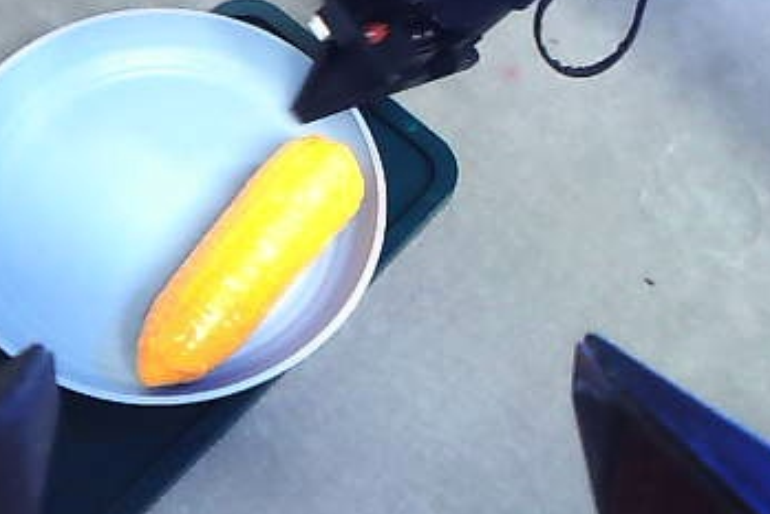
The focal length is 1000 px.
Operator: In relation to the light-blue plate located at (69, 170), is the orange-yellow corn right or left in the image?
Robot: right
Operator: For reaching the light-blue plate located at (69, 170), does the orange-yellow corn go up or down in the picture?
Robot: up
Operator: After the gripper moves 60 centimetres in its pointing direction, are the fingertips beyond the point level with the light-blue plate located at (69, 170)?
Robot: Yep
